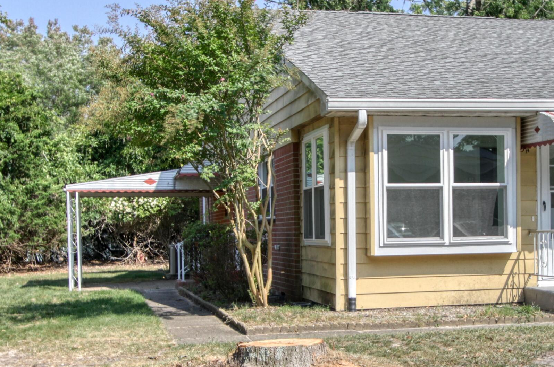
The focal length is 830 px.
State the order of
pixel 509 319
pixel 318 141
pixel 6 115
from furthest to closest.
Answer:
pixel 6 115 → pixel 318 141 → pixel 509 319

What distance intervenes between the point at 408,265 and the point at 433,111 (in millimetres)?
2060

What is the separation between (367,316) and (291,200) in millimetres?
3688

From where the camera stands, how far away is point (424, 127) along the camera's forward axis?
10.9 m

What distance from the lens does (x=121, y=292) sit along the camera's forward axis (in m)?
16.3

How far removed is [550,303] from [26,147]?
50.4 feet

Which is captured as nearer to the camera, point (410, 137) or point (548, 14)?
point (410, 137)

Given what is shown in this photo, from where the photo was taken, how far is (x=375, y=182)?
1075cm

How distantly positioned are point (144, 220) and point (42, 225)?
3.59 m

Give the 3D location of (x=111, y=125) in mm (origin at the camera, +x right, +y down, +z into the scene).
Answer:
(-4899, -1698, 25685)

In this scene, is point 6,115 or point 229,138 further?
point 6,115

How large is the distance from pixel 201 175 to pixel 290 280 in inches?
146

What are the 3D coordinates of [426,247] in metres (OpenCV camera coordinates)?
(1.96, 0.84, 10.78)

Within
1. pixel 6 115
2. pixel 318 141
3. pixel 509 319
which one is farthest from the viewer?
pixel 6 115

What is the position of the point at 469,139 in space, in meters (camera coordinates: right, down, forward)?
(2.59, -0.59, 11.01)

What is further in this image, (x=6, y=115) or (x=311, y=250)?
(x=6, y=115)

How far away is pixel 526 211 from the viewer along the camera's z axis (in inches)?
441

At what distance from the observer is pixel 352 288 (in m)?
10.8

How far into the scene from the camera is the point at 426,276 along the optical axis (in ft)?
35.9

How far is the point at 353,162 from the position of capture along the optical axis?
1085 cm

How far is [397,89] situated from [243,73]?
78.3 inches

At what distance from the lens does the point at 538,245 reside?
36.7 feet

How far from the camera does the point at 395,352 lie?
7913mm
